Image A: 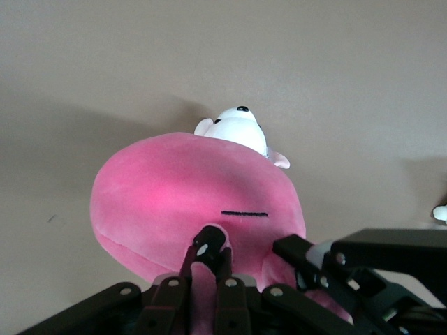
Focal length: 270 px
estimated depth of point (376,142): 622 mm
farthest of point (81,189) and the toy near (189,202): point (81,189)
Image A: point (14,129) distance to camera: 410 mm
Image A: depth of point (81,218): 480 mm
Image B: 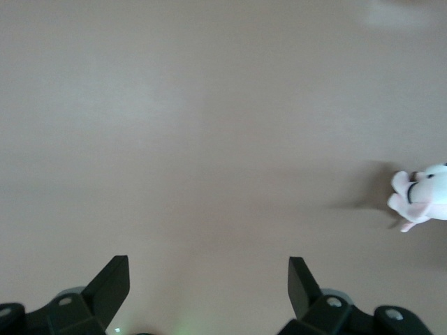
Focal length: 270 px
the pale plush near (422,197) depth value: 542 mm
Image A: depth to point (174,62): 447 mm
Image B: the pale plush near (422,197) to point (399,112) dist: 212 mm
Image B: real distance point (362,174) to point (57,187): 746 mm
